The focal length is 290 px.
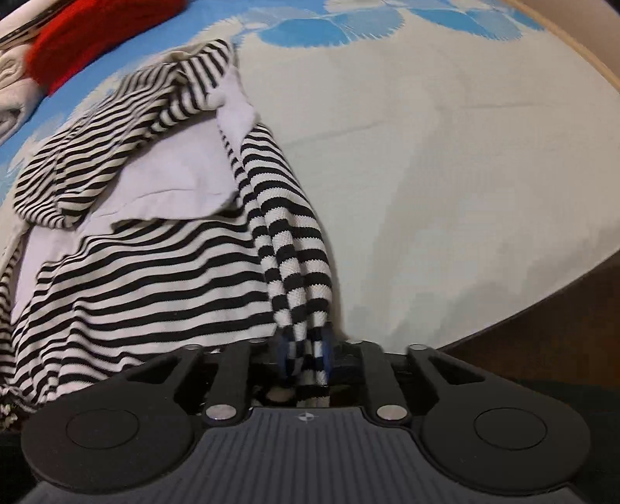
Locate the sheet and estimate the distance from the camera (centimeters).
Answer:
[445,154], 21.9 centimeters

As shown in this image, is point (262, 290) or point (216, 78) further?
point (216, 78)

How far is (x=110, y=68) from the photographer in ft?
1.63

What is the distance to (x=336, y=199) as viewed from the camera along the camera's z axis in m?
0.22

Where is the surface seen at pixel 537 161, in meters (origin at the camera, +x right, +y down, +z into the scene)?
(0.224, -0.097, 0.204)

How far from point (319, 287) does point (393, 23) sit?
1.572ft

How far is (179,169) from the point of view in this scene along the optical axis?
243 millimetres

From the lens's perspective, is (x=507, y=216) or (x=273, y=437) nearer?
(x=273, y=437)

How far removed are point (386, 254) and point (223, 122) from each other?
8.04 inches

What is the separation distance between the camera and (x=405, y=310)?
0.17 meters

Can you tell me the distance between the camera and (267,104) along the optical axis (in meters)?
0.28

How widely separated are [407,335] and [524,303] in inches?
3.64

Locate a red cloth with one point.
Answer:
(85, 35)

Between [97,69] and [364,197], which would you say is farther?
[97,69]

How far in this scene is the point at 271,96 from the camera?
0.942ft

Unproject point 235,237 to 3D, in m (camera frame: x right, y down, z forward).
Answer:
(-0.052, -0.016, 0.204)

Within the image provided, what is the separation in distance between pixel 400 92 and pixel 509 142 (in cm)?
12.6

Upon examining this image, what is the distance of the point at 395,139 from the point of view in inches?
9.19

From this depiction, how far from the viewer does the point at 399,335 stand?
0.17 metres
